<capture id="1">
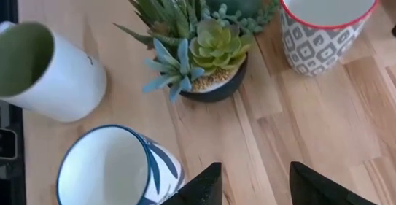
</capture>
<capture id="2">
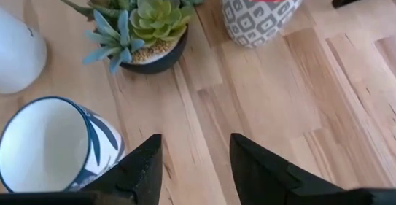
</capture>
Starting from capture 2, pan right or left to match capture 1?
left
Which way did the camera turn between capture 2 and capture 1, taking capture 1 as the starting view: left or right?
right
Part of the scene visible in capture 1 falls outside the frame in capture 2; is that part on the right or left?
left
